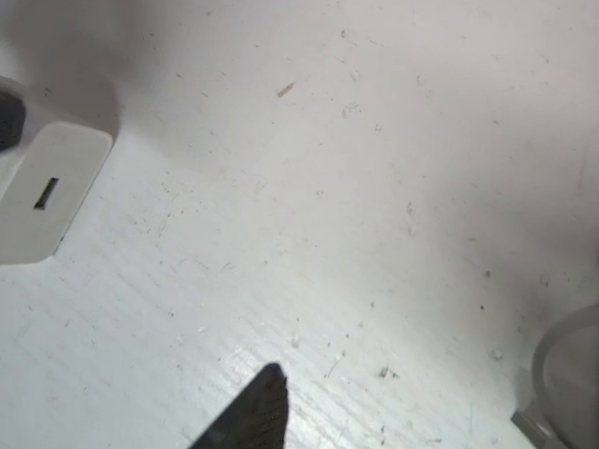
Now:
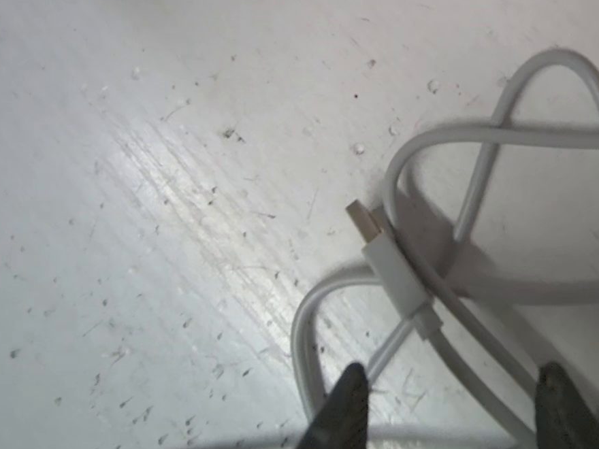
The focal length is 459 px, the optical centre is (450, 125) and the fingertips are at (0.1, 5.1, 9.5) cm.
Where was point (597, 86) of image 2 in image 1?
out of view
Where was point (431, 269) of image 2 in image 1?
out of view
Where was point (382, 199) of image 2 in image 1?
[531, 397]
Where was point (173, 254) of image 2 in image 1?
out of view
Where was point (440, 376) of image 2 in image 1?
out of view
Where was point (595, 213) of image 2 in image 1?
out of view
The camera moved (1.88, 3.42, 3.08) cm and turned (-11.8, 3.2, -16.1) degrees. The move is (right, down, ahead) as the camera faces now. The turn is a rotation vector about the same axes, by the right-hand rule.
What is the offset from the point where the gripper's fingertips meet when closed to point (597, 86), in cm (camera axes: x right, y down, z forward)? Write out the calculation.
Same point in image 1: out of view, so can't triangulate
Depth: about 14.0 cm
Right of the camera = (x - centre x) * depth / focal length = (597 - 450) * 14.0 / 459 = 4.5 cm
Down from the camera = (y - centre y) * depth / focal length = (86 - 125) * 14.0 / 459 = -1.2 cm
Offset = (right, down, depth) - fingertips = (4.5, -1.2, 14.0) - (0.1, 5.1, 9.5) = (4.4, -6.3, 4.5) cm
Between the fingers? no
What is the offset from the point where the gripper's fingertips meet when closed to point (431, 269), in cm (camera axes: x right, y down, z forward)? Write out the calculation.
Same point in image 1: out of view, so can't triangulate
Depth: about 13.8 cm
Right of the camera: about -0.6 cm
Down from the camera: about 4.1 cm
Offset = (right, down, depth) - fingertips = (-0.6, 4.1, 13.8) - (0.1, 5.1, 9.5) = (-0.7, -1.0, 4.3) cm
Between the fingers? no
